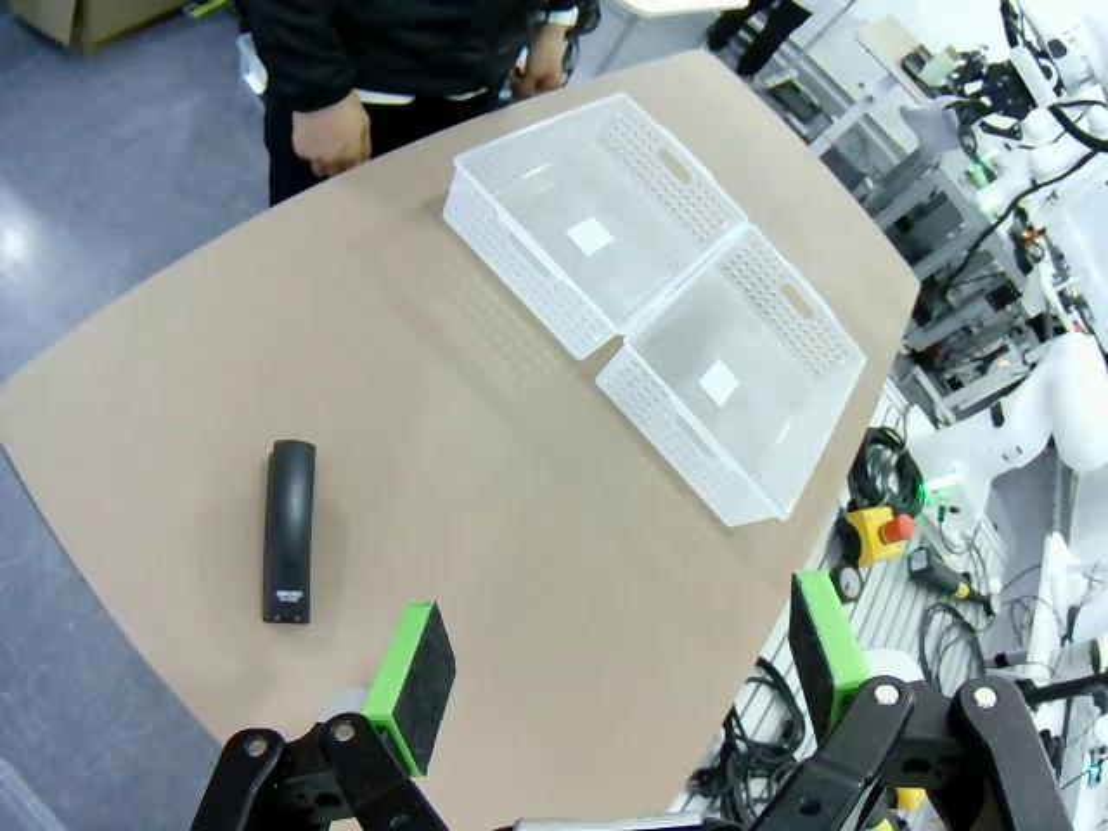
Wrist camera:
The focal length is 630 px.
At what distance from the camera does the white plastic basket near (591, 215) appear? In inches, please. 26.0 inches.
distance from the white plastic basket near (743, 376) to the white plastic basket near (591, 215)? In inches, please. 9.6 inches.
